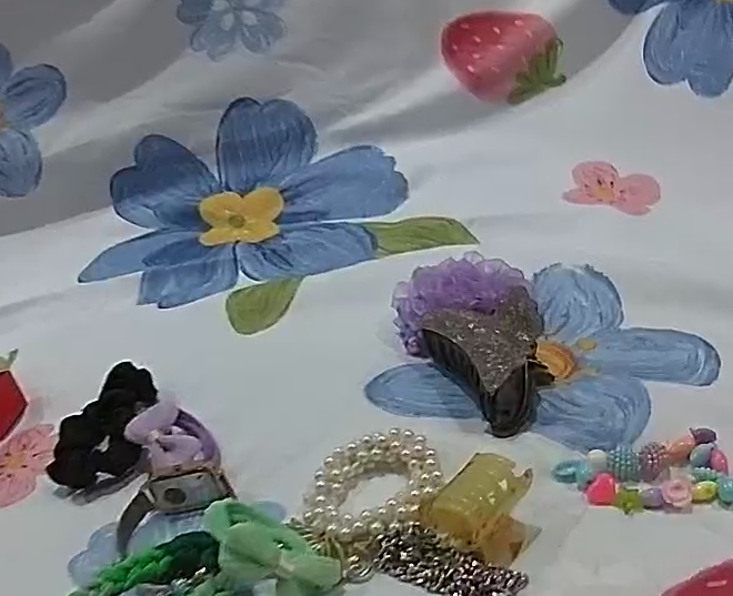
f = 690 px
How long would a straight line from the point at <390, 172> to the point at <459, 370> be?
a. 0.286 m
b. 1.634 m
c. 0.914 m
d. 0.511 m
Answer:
a
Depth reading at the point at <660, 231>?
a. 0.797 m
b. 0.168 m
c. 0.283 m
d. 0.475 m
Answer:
d
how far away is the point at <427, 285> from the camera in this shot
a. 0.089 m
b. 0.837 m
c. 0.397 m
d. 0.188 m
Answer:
c
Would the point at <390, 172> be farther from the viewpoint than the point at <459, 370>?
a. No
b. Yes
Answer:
b
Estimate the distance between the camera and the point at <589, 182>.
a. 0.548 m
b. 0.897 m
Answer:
a
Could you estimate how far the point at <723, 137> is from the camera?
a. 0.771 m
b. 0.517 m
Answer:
b
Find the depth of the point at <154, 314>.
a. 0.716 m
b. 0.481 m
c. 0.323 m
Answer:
b
